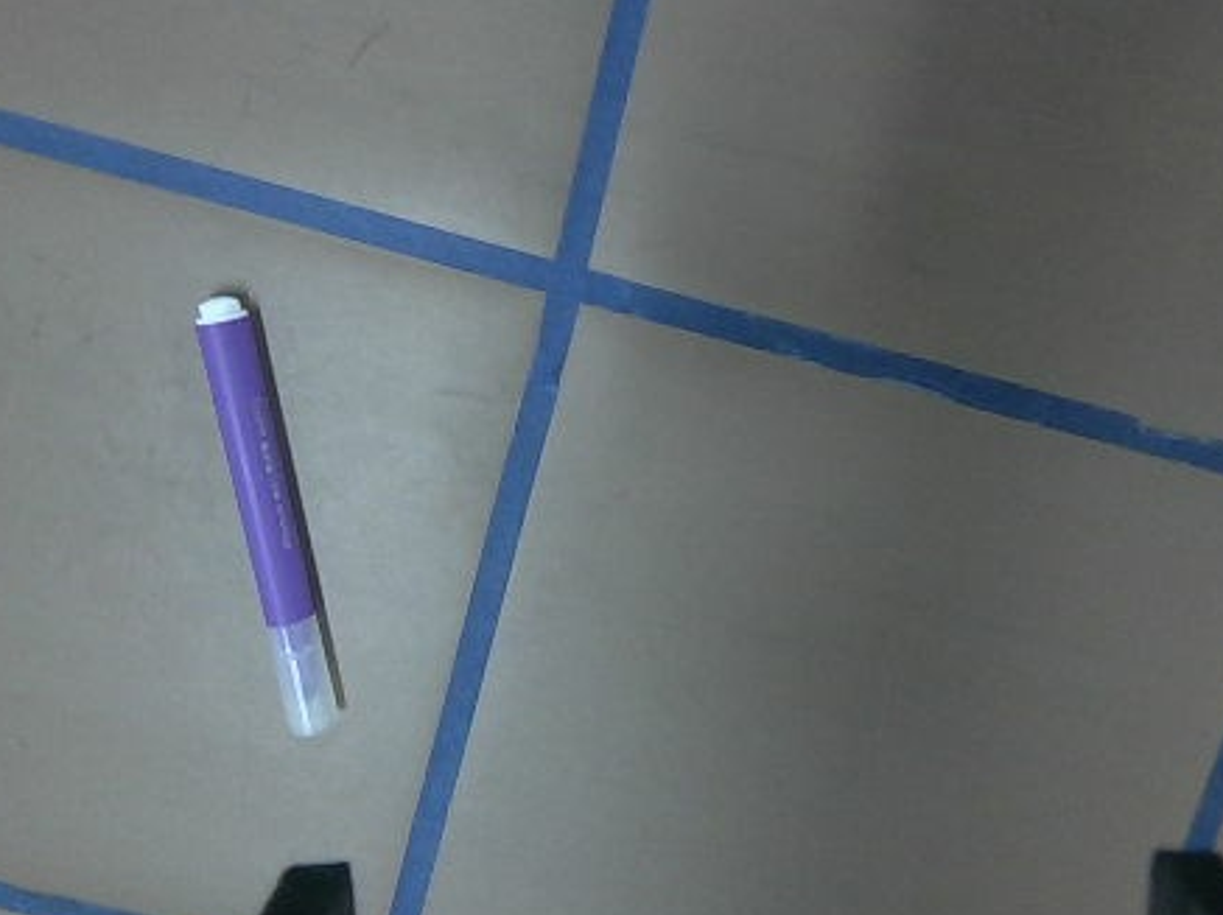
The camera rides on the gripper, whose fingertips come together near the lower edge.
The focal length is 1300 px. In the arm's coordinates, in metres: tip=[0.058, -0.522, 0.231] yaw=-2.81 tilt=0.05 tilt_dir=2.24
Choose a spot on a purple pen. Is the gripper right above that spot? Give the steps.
Purple pen: pixel (247, 407)
Where the gripper would land: (675, 482)
Offset right in the image ≈ -0.125 m
Offset up in the image ≈ 0.028 m
Image right, in the arm's axes = (cos(yaw), sin(yaw)) = (cos(-2.81), sin(-2.81)) = (-0.946, -0.326)
Image up, in the arm's axes = (-sin(yaw), cos(yaw)) = (0.326, -0.946)
Move = offset right · image right + offset up · image up = -0.125 · (-0.946, -0.326) + 0.028 · (0.326, -0.946) = (0.127, 0.014) m
Target = tip + move = (0.058, -0.522) + (0.127, 0.014) = (0.185, -0.508) m
Distance to move = √(0.127² + 0.014²) = 0.128 m
Lined up (within 0.02 m)? 0.128 ≥ 0.02, so no
